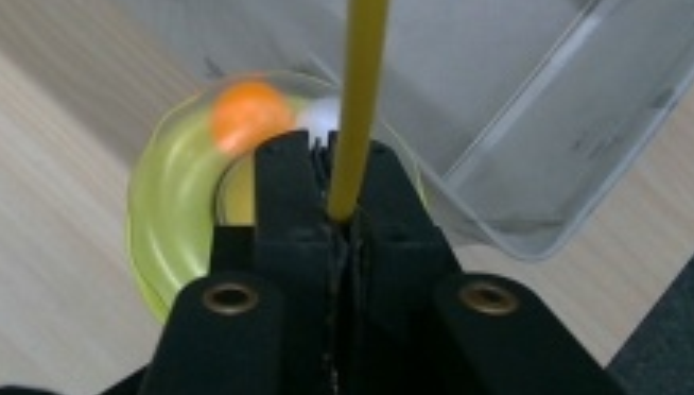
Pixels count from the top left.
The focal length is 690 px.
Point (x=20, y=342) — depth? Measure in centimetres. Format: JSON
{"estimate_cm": 43.0}
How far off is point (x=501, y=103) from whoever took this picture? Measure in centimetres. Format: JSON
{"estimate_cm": 49.3}
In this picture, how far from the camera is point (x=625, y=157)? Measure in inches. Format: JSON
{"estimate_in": 11.6}
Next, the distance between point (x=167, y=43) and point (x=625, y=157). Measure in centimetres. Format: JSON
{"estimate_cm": 29.0}
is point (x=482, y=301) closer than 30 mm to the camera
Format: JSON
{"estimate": false}
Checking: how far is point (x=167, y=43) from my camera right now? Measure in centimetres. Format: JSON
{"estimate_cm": 44.7}
